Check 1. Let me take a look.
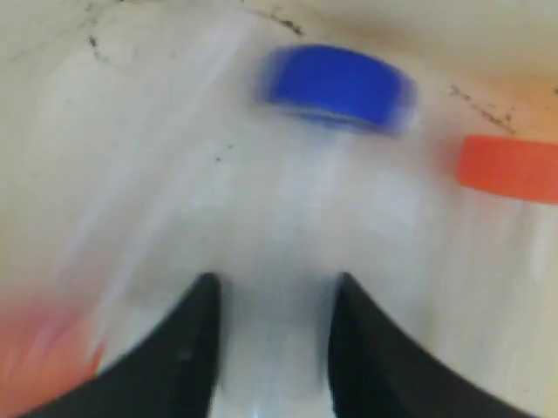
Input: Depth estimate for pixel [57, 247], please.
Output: 117 mm
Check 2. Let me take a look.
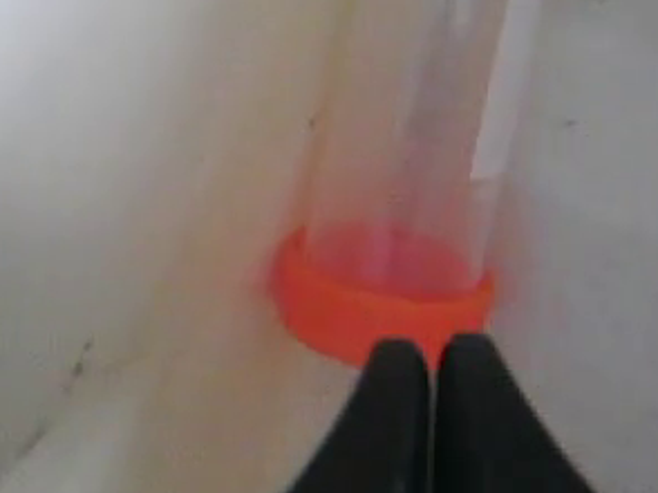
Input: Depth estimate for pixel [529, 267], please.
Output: 181 mm
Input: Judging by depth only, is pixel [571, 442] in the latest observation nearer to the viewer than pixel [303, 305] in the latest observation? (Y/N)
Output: N
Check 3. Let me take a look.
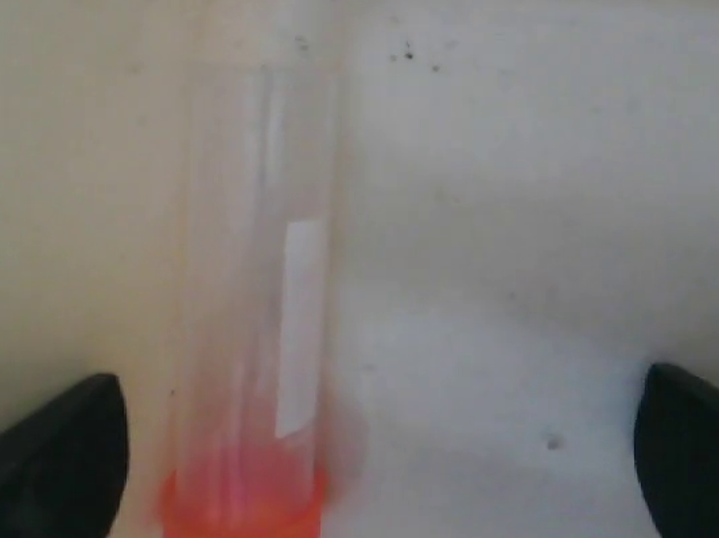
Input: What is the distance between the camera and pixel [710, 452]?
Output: 89 mm
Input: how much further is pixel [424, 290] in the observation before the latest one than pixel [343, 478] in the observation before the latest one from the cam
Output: 78 mm
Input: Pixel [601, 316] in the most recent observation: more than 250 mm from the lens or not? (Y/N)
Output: N
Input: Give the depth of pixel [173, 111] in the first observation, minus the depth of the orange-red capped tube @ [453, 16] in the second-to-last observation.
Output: -46 mm
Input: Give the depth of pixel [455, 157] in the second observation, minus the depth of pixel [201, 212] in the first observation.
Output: 45 mm
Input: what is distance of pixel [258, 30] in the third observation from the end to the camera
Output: 117 mm
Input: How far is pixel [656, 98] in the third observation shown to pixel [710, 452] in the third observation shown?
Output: 51 mm
